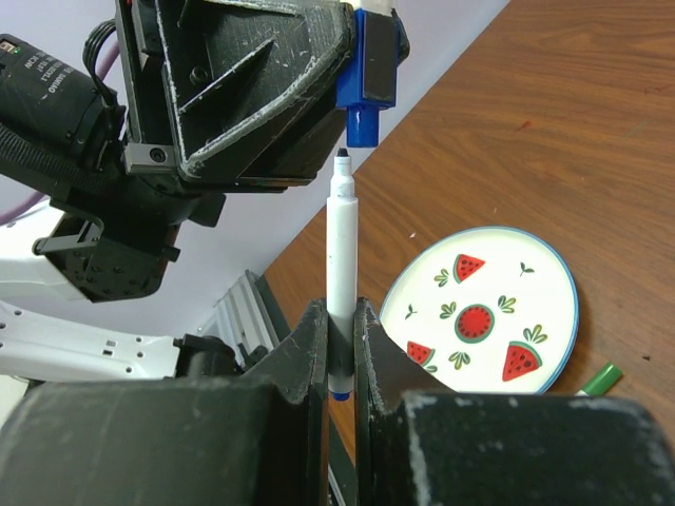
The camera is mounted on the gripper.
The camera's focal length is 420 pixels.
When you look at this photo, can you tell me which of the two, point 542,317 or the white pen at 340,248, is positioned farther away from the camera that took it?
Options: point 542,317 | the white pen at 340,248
point 542,317
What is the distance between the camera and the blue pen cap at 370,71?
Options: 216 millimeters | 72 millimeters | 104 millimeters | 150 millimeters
104 millimeters
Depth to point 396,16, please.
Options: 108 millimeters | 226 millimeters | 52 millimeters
108 millimeters
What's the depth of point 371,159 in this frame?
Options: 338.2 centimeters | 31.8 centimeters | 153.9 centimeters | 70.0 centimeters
70.0 centimeters
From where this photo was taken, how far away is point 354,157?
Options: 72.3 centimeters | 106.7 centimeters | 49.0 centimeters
72.3 centimeters
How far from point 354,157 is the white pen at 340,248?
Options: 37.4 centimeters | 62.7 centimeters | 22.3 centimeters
62.7 centimeters
